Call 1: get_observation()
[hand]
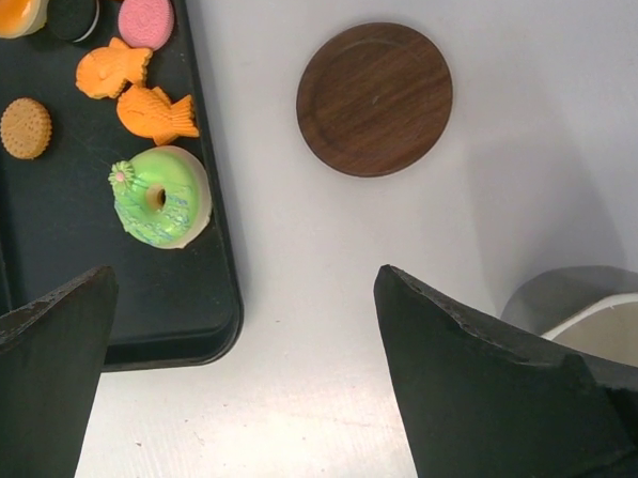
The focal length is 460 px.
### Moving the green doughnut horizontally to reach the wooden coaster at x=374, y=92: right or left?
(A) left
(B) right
(B) right

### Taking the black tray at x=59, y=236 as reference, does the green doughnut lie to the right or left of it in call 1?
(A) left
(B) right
(B) right

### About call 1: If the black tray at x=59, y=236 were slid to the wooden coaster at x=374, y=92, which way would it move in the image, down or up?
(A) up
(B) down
(A) up

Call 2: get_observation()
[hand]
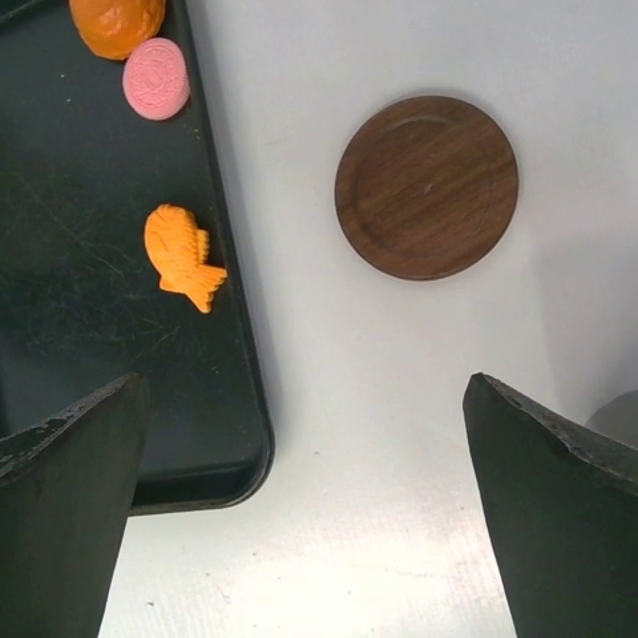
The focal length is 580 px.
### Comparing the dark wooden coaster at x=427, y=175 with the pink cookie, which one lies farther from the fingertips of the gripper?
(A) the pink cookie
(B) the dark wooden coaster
(A) the pink cookie

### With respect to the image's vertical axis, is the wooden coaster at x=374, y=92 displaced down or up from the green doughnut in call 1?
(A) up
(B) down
(A) up

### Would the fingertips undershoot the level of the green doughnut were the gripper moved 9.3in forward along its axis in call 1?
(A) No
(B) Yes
(A) No

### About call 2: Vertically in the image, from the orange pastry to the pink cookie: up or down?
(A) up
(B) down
(A) up

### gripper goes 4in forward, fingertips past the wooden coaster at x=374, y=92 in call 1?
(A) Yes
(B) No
(B) No

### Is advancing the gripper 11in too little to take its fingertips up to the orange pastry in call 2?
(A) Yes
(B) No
(B) No

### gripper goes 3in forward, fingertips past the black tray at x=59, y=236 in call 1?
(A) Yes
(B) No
(B) No

